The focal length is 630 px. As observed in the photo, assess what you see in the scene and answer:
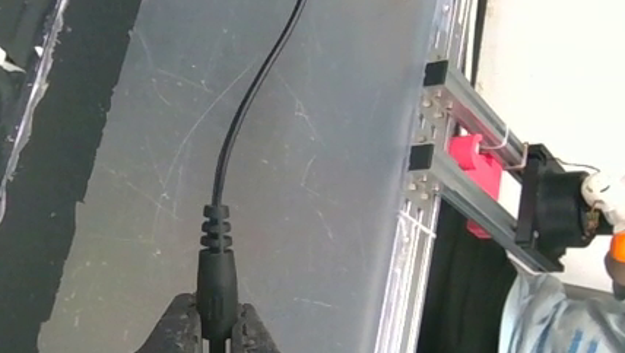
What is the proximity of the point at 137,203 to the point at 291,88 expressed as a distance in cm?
20.4

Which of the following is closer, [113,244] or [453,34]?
[113,244]

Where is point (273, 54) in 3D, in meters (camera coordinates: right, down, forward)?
(-0.035, -0.102, 0.548)

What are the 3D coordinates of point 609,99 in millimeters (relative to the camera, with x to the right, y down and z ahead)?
(912, -231, 2131)

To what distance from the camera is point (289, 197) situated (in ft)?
1.90

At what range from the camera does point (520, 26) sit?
2437 mm

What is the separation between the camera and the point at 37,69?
0.39 meters

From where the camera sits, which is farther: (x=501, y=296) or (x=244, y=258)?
(x=501, y=296)

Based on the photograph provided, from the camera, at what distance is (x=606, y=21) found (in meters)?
2.28

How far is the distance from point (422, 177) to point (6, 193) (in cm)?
50.3

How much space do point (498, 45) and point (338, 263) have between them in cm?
200.4

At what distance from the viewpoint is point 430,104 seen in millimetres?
794

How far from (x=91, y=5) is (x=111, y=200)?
0.13 meters

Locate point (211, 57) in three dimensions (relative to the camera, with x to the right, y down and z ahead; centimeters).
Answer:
(-8.2, -9.4, 50.7)

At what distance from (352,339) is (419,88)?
12.25 inches

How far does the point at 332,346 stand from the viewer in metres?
0.62

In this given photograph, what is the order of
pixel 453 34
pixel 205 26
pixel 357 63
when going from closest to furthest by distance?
pixel 205 26, pixel 357 63, pixel 453 34

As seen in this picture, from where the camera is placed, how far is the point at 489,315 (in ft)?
3.38

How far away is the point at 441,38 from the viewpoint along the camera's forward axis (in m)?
0.83

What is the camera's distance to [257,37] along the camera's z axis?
0.56m

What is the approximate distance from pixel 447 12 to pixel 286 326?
1.575 ft

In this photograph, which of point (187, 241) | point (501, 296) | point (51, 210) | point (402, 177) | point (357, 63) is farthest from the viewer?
point (501, 296)

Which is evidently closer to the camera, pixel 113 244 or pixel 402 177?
pixel 113 244
